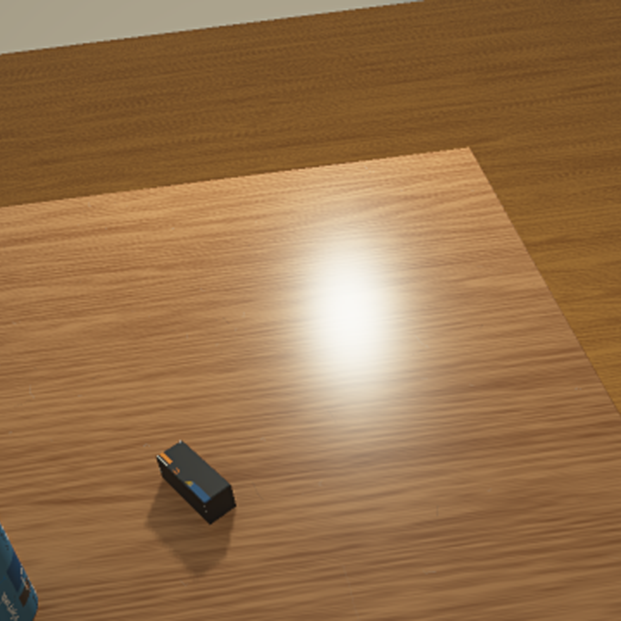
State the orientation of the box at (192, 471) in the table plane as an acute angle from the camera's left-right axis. 49°
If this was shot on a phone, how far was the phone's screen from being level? 54°
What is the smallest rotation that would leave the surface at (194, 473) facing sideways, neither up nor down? 90°
